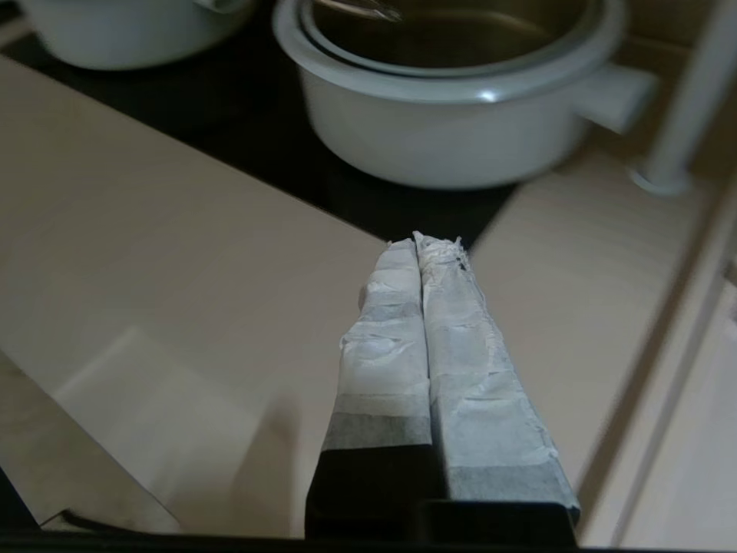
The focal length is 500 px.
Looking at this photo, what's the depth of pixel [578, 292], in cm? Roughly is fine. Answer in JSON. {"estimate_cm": 40}
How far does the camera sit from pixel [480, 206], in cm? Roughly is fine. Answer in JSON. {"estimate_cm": 47}
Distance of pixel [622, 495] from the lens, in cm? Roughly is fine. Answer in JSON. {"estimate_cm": 30}
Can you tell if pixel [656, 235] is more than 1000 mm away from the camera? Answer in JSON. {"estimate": false}
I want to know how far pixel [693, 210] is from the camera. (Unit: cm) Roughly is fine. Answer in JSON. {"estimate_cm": 45}
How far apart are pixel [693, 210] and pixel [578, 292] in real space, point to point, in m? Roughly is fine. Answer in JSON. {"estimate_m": 0.16}
